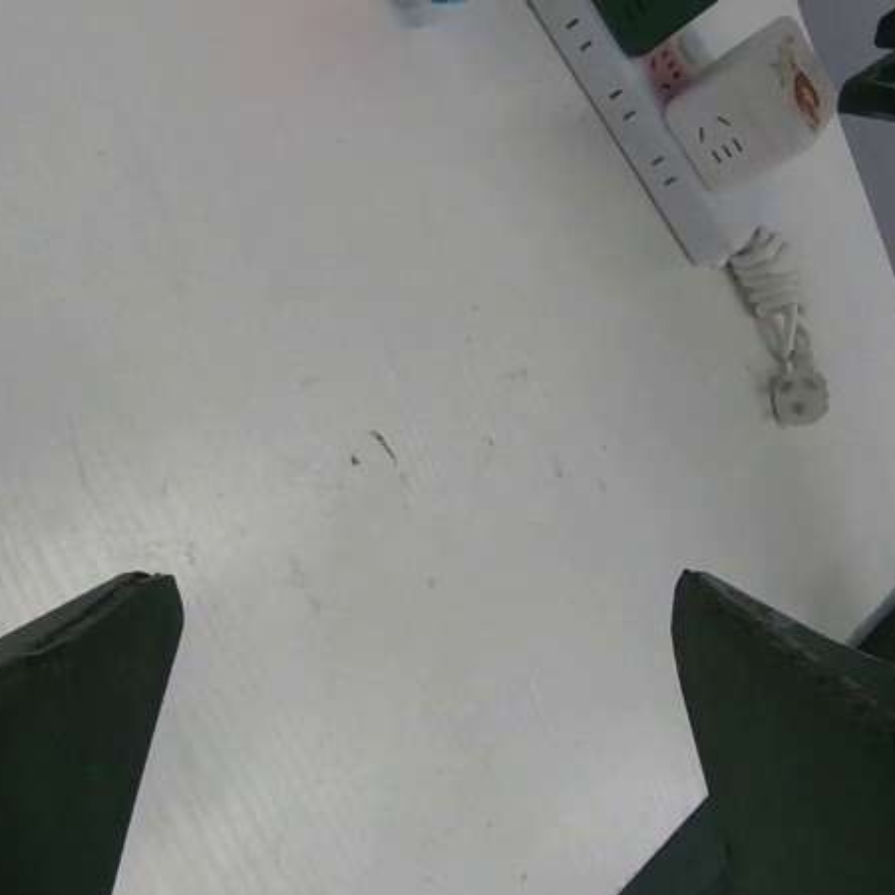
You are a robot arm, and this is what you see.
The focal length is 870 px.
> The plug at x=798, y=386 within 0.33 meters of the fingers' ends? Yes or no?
No
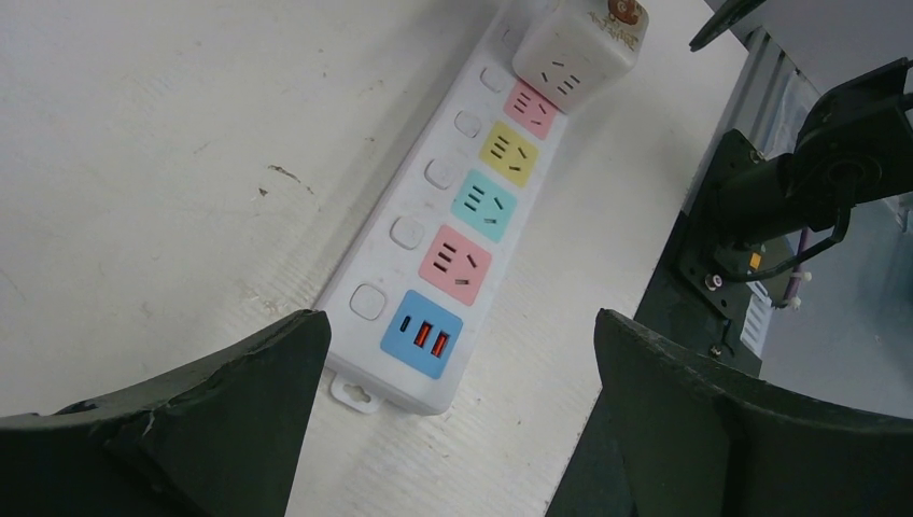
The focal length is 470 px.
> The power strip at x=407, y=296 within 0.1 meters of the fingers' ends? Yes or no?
Yes
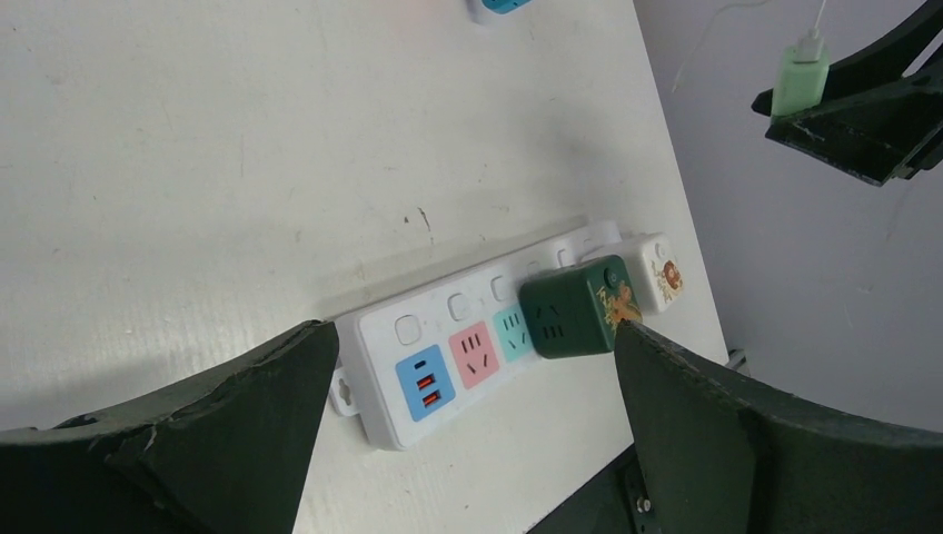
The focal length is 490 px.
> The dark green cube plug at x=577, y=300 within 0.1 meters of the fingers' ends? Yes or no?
No
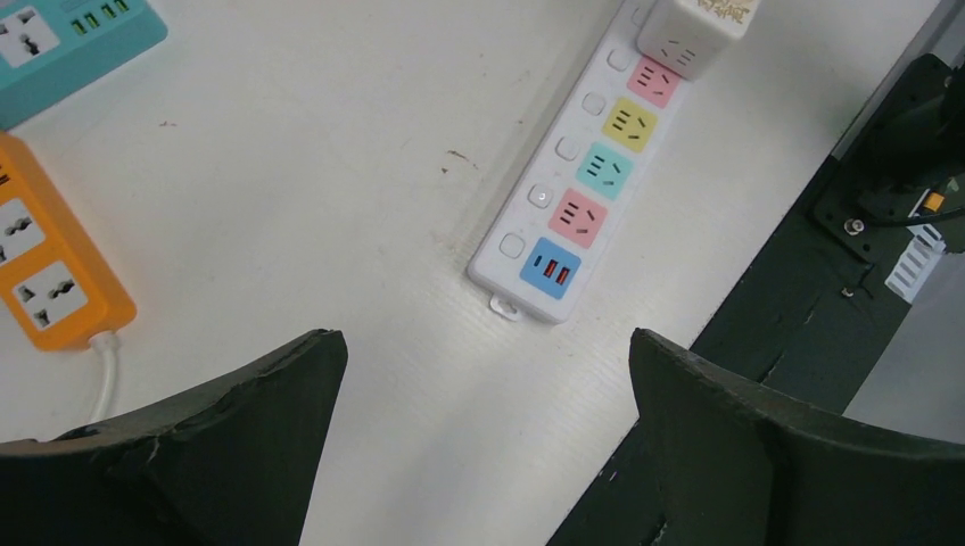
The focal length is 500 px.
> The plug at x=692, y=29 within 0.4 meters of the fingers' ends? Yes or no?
Yes
